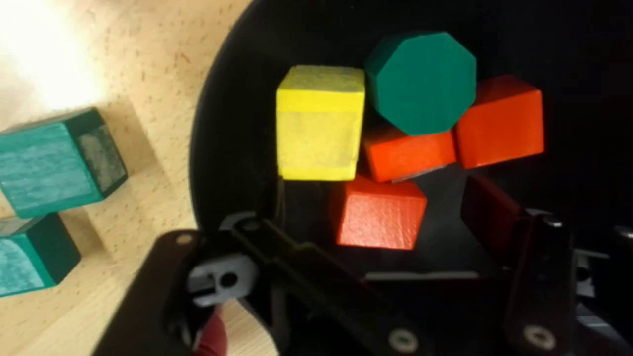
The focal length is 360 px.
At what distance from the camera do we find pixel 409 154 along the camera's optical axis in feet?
0.522

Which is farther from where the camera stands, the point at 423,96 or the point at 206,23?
the point at 206,23

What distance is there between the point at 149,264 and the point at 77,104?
0.118 m

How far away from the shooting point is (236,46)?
4.94 inches

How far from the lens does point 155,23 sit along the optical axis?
160 millimetres

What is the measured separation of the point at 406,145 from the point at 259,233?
80 mm

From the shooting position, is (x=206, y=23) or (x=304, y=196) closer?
(x=206, y=23)

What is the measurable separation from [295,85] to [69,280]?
17.8cm

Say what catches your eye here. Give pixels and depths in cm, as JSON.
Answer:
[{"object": "many-sided green block", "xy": [423, 84], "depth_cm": 13.7}]

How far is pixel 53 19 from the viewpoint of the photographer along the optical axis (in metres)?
0.157

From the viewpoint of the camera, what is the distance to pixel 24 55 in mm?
161

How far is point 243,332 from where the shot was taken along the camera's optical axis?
0.232 m

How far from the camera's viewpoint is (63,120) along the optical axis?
14.9 cm

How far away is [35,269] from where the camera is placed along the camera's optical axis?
0.575ft

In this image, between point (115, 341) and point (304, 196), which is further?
point (304, 196)

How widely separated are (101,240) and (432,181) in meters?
0.183

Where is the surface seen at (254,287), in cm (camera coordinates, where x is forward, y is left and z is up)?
(11.0, 1.9, -3.3)

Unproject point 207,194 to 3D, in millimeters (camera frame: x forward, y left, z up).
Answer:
(140, 43, -5)
